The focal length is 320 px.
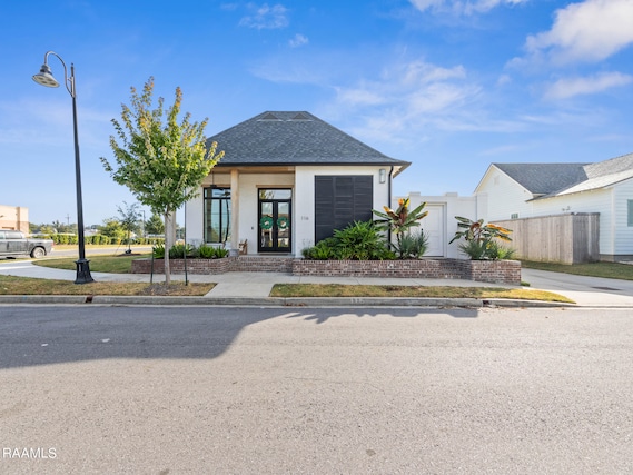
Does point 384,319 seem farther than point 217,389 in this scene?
Yes

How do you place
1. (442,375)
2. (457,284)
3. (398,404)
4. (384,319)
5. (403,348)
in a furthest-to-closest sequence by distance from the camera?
(457,284)
(384,319)
(403,348)
(442,375)
(398,404)

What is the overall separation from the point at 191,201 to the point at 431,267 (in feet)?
32.7

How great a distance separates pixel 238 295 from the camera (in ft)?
25.6

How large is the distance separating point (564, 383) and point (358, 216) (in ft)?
30.9

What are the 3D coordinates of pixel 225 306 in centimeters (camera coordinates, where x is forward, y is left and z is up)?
(733, 213, -161)

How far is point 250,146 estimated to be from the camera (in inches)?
534

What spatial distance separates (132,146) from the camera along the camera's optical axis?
8.07 m

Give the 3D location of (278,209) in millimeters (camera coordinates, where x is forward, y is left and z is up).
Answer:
(14352, 1732, 1268)

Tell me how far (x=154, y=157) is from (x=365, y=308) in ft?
20.8

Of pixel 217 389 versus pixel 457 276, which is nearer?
pixel 217 389

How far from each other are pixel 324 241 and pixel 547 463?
9.95 metres

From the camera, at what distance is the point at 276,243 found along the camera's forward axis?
14319 millimetres

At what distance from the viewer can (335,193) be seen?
41.1 feet

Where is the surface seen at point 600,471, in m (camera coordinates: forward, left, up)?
(2.17, -1.93, -1.59)

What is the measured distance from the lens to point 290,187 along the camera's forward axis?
46.7 ft

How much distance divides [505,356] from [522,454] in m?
2.20

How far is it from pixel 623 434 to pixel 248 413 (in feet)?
10.3

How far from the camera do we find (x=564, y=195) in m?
18.2

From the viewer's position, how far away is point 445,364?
400 cm

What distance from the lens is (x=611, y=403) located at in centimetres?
309

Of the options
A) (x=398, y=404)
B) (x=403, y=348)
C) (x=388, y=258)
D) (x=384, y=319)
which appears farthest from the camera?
(x=388, y=258)
